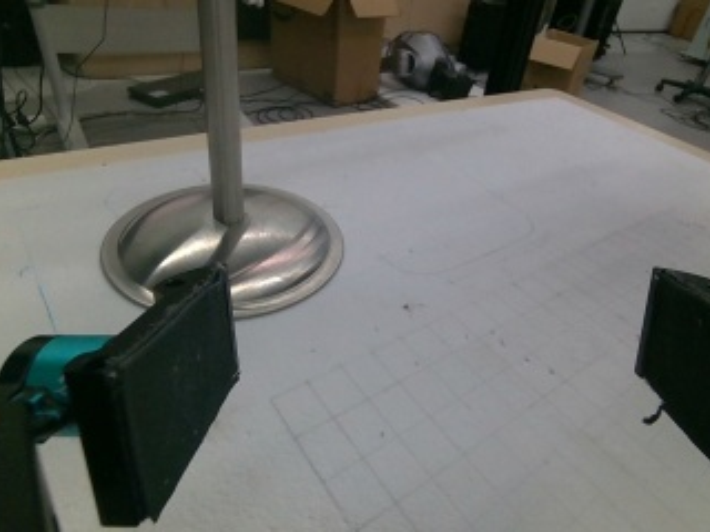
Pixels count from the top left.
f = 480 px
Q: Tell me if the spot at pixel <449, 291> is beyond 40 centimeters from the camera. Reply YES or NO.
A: NO
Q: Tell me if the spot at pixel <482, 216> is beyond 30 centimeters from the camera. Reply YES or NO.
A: YES
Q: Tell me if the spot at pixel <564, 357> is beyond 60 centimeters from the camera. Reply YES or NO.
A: NO
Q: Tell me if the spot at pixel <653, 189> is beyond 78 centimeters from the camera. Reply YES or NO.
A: NO
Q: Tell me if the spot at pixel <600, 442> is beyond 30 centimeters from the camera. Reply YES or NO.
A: NO
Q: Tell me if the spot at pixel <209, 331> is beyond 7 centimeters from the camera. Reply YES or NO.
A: YES
